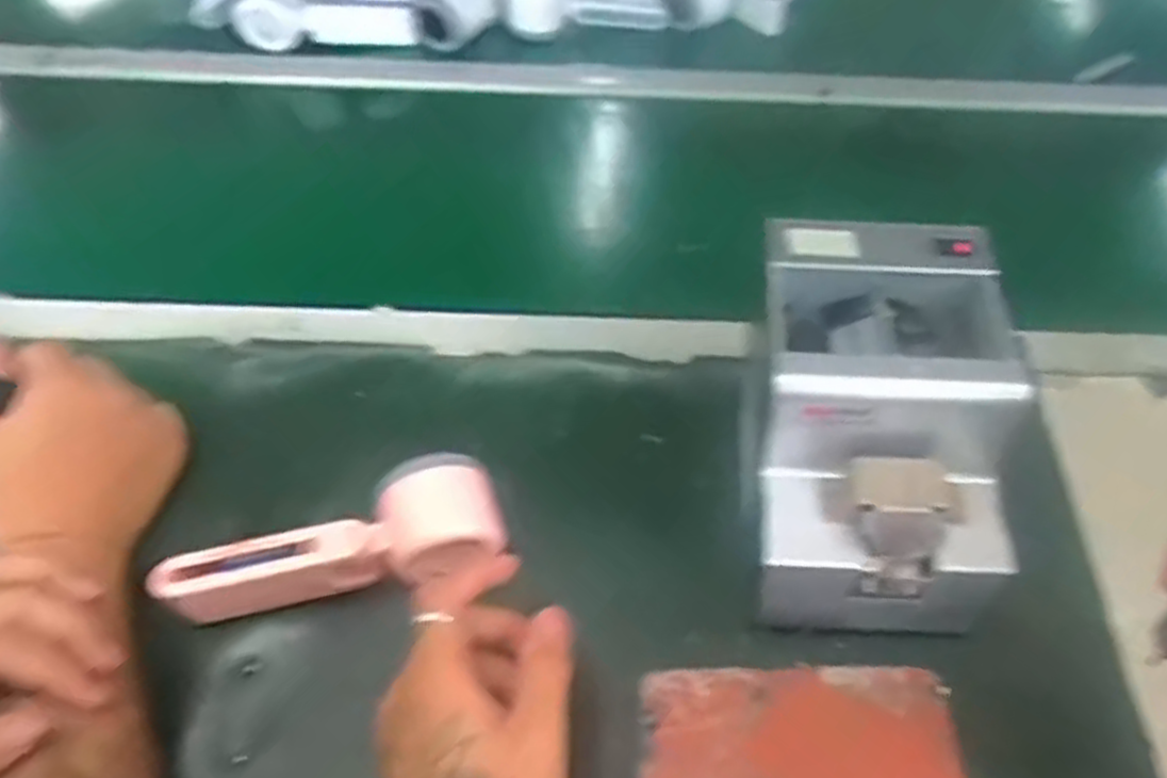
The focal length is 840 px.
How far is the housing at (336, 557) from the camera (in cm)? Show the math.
Edge pixels: (175, 614), (493, 486)
Actual span ≈ 18.3 cm
Apparent span = sqrt((493 - 175)^2 + (614 - 486)^2) = 343 px
Depth = focal length * actual span / apparent span = 840 * 18.3 / 343 = 44.8 cm
